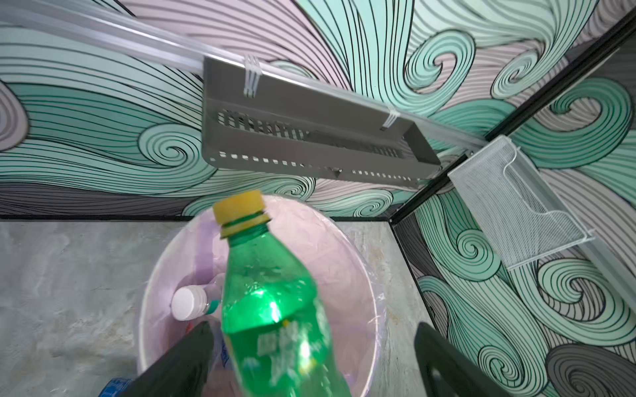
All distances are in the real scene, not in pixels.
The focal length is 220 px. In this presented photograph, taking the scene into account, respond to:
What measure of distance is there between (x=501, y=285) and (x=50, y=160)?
1.04 metres

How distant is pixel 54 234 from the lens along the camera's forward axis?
0.44m

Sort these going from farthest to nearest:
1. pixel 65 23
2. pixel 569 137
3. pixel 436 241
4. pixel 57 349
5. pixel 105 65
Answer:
pixel 436 241
pixel 569 137
pixel 57 349
pixel 105 65
pixel 65 23

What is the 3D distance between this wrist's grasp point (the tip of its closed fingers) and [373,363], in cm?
20.9

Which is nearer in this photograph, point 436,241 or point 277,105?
point 277,105

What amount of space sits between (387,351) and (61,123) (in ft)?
2.60

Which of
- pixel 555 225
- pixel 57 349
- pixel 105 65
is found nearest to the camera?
pixel 105 65

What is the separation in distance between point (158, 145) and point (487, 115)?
759 millimetres

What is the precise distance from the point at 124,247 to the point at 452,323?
93.0cm

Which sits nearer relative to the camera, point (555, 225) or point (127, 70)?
point (127, 70)

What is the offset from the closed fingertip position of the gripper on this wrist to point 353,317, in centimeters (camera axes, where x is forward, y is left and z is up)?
(22.7, -5.9, -10.2)

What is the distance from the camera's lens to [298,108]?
0.38 metres

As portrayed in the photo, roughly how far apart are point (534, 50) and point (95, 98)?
79.1 cm

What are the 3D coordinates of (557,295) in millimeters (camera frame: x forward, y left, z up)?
(519, -571, -200)

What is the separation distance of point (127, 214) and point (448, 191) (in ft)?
2.99

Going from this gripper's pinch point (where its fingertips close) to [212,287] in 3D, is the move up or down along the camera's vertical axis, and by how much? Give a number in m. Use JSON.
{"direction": "down", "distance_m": 0.068}

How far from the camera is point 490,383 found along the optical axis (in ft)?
0.20

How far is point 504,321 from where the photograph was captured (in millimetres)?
604

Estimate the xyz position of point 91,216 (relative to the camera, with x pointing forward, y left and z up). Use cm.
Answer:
(48.1, 47.9, -2.5)

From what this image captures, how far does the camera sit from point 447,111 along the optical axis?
52.6cm

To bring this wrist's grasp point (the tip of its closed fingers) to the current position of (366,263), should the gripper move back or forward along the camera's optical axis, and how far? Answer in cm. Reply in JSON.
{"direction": "forward", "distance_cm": 22.8}

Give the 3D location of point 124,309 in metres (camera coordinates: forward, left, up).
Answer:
(0.421, 0.358, -0.187)

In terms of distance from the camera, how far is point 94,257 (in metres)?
0.45

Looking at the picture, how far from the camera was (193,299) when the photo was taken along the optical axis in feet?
0.96

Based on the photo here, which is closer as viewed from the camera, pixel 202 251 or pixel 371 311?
pixel 371 311

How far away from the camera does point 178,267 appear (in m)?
0.28

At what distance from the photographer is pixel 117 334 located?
399 millimetres
